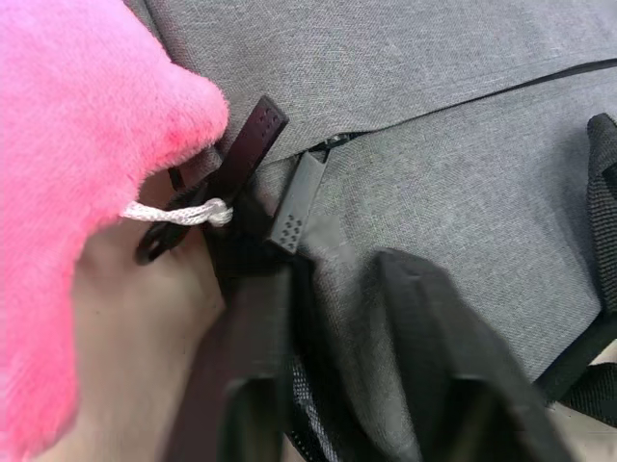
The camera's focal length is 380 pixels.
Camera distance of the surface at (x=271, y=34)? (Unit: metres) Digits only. 0.102
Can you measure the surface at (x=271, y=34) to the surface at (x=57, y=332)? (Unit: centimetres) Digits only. 8.7
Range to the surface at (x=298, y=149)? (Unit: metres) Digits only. 0.094
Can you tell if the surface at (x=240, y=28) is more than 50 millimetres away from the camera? Yep
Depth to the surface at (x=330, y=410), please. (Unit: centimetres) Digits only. 8.9
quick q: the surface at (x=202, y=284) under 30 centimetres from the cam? Yep
